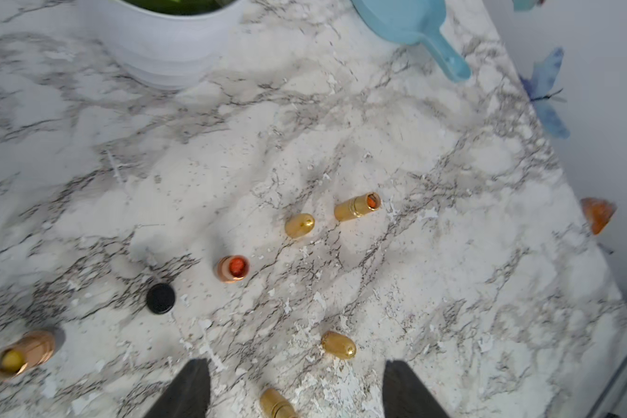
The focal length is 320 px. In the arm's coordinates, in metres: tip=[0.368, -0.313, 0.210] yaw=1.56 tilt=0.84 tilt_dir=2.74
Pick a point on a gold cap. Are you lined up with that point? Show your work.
Gold cap: at (280, 414)
Going straight down, the gripper lands at: (203, 322)
Gap right in the picture ≈ 0.054 m
Gap up in the picture ≈ -0.057 m
Picture right, in the arm's axes = (cos(yaw), sin(yaw)) = (cos(1.56), sin(1.56)) = (0.011, 1.000)
Picture up, in the arm's axes = (-sin(yaw), cos(yaw)) = (-1.000, 0.011)
Move = gap right × picture right + gap up × picture up = 0.054 × (0.011, 1.000) + (-0.057) × (-1.000, 0.011) = (0.058, 0.053) m
New position = tip + move = (0.368, -0.313) + (0.058, 0.053) = (0.426, -0.260) m
Length of the move = √(0.058² + 0.053²) = 0.079 m
Lined up (within 0.02 m)? 0.079 ≥ 0.02, so no
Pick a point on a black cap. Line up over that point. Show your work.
Black cap: at (161, 295)
Going straight down, the gripper lands at: (203, 322)
Gap right in the picture ≈ -0.035 m
Gap up in the picture ≈ 0.021 m
Picture right, in the arm's axes = (cos(yaw), sin(yaw)) = (cos(1.56), sin(1.56)) = (0.011, 1.000)
Picture up, in the arm's axes = (-sin(yaw), cos(yaw)) = (-1.000, 0.011)
Move = gap right × picture right + gap up × picture up = -0.035 × (0.011, 1.000) + 0.021 × (-1.000, 0.011) = (-0.021, -0.035) m
New position = tip + move = (0.368, -0.313) + (-0.021, -0.035) = (0.347, -0.348) m
Length of the move = √((-0.021)² + (-0.035)²) = 0.041 m
Lined up already (within 0.02 m)? 0.041 ≥ 0.02, so no
